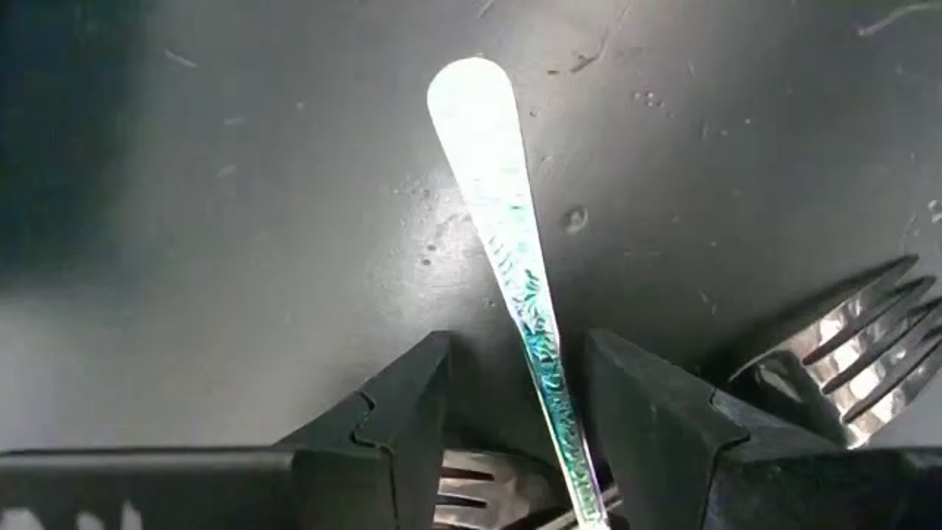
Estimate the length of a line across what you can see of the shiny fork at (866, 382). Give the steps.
Real size ≈ 2.5 cm
Edge pixels: (821, 317), (892, 418)
Apparent size = √((892 - 821)² + (418 - 317)²) = 123 px
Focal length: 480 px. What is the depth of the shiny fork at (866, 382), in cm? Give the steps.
Distance from the camera = focal length · real size / apparent size = 480 · 2.5 / 123 = 9.8 cm
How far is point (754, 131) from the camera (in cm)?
11.1
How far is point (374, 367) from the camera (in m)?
0.12
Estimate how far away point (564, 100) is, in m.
0.12
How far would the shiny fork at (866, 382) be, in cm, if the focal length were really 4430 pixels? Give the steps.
Distance from the camera = focal length · real size / apparent size = 4430 · 2.5 / 123 = 90.0 cm
